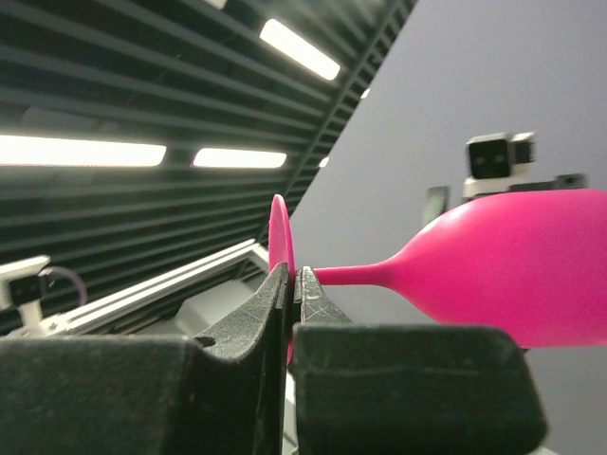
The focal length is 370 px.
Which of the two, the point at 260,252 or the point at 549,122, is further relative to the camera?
the point at 260,252

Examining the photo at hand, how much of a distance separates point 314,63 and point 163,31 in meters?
1.474

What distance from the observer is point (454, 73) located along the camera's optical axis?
723 millimetres

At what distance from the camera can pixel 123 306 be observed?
0.659 metres

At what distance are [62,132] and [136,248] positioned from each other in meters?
1.296

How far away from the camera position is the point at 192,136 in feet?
8.470

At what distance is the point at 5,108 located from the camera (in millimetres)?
1594

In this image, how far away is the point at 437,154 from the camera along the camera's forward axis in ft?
2.517

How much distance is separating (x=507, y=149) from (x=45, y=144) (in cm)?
202.2

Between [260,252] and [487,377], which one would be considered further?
[260,252]

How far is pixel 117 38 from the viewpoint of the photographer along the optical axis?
175.3 centimetres

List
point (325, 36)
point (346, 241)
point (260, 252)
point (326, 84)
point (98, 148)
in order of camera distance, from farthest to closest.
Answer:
point (326, 84)
point (325, 36)
point (98, 148)
point (260, 252)
point (346, 241)

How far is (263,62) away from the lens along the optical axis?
2.699 meters

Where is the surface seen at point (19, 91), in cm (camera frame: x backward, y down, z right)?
(-158.3, -57.3, -125.0)

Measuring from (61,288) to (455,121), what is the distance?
292.5 centimetres

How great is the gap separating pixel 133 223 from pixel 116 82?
109.9cm

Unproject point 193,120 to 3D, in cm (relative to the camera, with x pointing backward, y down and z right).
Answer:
(-246.1, -68.9, -77.3)

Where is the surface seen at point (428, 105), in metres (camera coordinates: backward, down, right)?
(-0.757, -0.243, 0.240)

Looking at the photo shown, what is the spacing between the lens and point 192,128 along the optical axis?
2.520 metres

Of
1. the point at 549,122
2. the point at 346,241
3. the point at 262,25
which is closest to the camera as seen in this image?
the point at 549,122

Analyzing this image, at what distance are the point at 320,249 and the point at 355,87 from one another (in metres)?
3.554

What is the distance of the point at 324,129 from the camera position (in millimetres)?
4052

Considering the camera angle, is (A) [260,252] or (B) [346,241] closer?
(B) [346,241]
